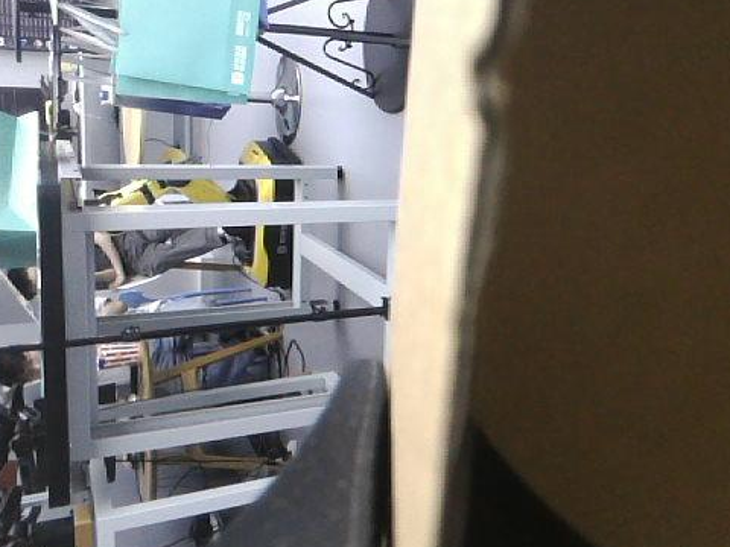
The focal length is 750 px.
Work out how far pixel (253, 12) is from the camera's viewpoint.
about 183.2 cm
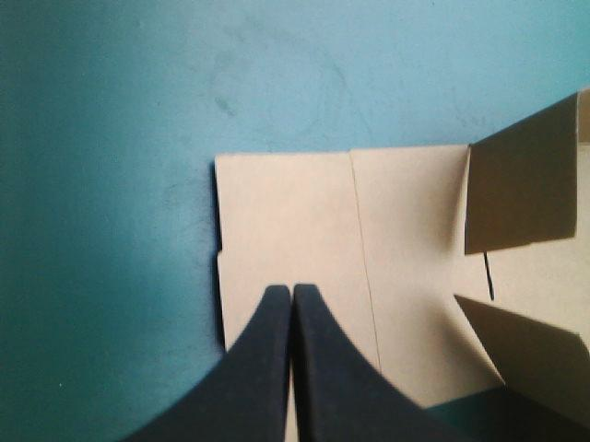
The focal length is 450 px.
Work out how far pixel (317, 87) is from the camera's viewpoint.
about 32.7 cm
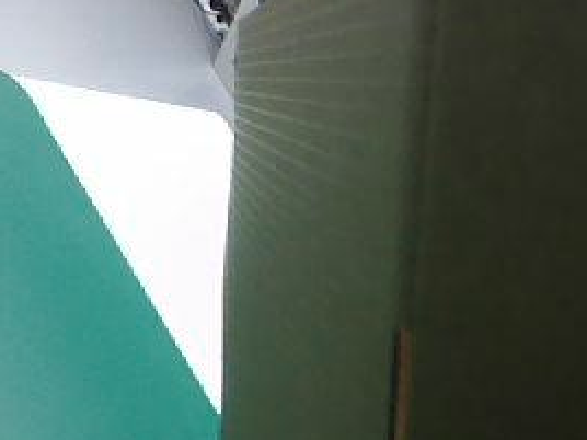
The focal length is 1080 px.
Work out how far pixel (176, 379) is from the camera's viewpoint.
about 86.0 cm
